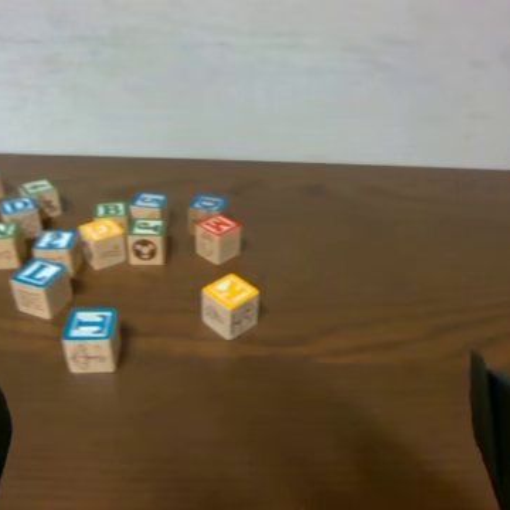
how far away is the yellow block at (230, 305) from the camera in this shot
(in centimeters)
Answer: ~32.0 centimetres.
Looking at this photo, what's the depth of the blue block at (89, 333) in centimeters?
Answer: ~29.1 centimetres.
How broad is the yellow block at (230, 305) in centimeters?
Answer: ~4.1 centimetres.
